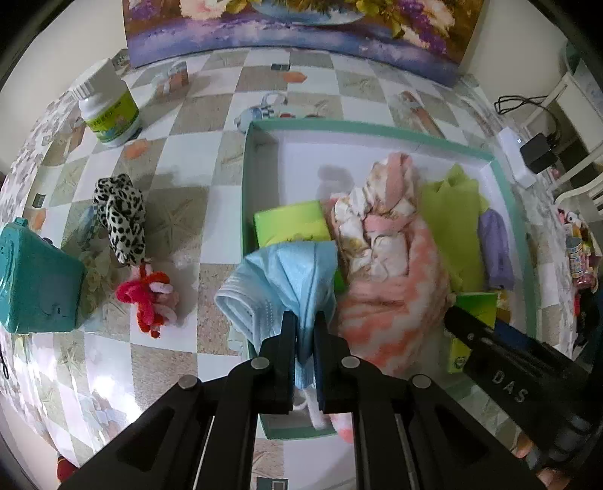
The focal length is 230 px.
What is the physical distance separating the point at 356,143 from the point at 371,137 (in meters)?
0.016

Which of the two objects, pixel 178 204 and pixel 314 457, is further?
pixel 178 204

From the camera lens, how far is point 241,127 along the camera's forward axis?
0.198m

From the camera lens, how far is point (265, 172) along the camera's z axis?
0.598 ft

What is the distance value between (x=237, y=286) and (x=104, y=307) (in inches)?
5.70

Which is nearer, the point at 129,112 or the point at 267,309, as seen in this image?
the point at 267,309

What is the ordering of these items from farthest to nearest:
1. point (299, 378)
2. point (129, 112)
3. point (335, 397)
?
point (129, 112) → point (299, 378) → point (335, 397)

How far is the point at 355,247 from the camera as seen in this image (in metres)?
0.146

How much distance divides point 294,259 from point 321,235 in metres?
0.042

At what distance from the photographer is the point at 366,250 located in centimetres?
14.4

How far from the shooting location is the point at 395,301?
0.127m

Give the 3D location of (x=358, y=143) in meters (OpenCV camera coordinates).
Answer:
(0.056, -0.109, 0.196)

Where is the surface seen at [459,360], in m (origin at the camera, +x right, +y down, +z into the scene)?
(0.128, 0.082, 0.140)

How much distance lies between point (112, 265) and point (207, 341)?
111 millimetres

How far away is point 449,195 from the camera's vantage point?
16.7cm

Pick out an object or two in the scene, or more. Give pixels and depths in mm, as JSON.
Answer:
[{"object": "blue cloth", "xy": [286, 275], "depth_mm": 114}]

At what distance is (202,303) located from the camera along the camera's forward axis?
156 millimetres

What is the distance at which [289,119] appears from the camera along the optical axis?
0.546 feet
